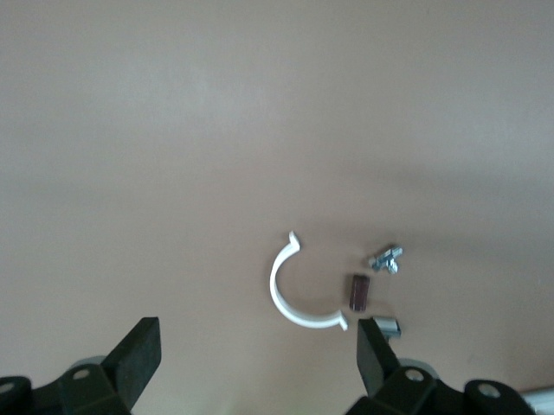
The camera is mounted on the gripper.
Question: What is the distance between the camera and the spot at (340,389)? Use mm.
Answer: 657

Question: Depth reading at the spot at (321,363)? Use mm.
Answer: 648

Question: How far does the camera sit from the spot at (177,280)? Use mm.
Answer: 633

